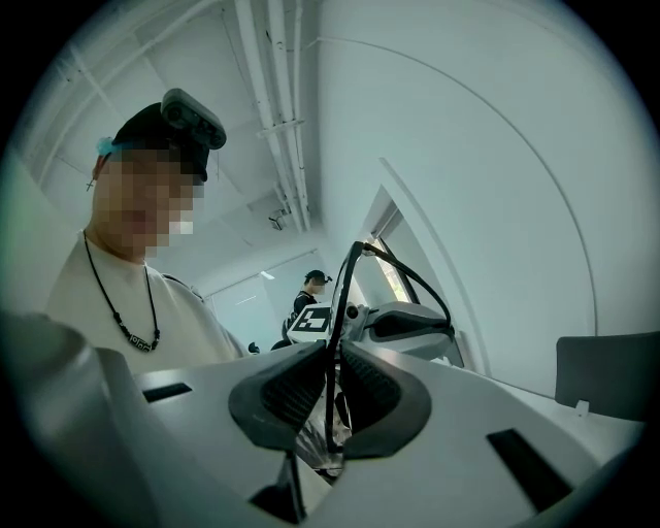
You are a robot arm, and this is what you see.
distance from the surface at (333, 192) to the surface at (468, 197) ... 136 cm
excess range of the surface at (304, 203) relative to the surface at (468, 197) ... 172 cm
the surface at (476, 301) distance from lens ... 47 cm
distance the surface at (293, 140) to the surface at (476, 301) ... 173 cm
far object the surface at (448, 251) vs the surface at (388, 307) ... the surface at (448, 251)
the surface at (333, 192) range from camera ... 155 cm
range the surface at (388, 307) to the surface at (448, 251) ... 53 cm
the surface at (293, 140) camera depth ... 118 cm
